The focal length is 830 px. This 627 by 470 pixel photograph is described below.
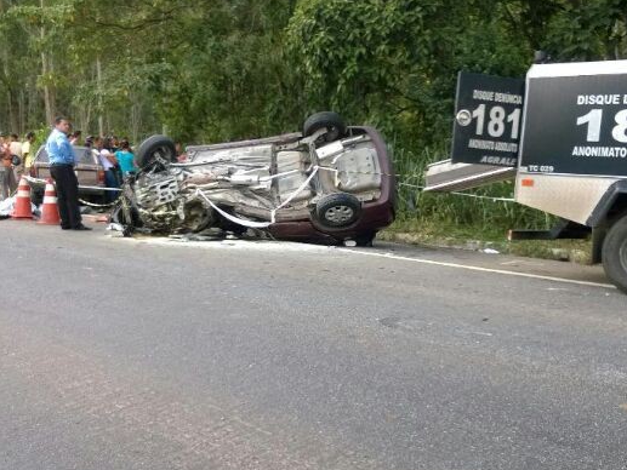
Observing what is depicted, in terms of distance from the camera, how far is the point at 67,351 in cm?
596

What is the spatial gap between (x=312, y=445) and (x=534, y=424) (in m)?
1.21

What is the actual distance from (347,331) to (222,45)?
1310cm

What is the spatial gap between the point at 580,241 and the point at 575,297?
382 centimetres

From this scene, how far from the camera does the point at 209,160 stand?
12840mm

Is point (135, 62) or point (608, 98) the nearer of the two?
point (608, 98)

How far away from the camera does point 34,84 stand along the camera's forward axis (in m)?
41.7

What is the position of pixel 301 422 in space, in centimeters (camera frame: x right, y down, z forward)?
(-7, 102, 452)

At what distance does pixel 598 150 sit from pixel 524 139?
2.87 ft

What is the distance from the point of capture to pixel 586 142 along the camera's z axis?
8460 millimetres

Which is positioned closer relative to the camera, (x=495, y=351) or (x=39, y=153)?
(x=495, y=351)

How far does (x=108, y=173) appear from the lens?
17351 mm

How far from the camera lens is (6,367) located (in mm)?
5603

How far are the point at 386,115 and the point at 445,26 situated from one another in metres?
1.94

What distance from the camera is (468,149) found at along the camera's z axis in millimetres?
9230

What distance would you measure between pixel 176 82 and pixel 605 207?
42.8 ft

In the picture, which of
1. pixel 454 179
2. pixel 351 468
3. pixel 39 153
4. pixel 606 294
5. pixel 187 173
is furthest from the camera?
pixel 39 153

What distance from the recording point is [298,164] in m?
12.4

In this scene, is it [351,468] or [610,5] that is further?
[610,5]

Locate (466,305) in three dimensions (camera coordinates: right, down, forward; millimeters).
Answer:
(1383, 642, 7459)

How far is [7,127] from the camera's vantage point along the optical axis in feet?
163

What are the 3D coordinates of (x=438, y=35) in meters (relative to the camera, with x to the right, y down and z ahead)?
(2.17, -3.46, 14.40)

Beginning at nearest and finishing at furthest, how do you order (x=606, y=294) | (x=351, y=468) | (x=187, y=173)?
1. (x=351, y=468)
2. (x=606, y=294)
3. (x=187, y=173)
